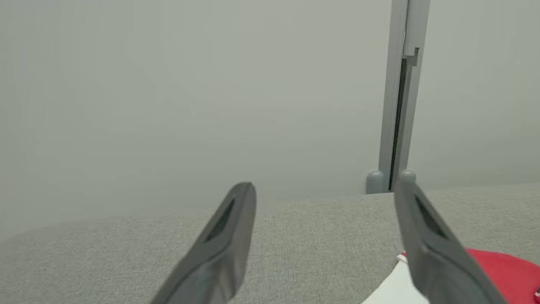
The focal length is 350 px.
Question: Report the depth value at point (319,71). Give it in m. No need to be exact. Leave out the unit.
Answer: 0.67

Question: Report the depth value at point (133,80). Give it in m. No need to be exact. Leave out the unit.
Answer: 0.69

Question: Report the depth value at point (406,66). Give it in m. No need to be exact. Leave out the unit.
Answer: 0.68

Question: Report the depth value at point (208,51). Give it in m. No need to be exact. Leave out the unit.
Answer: 0.66

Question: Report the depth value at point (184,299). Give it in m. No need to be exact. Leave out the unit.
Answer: 0.07

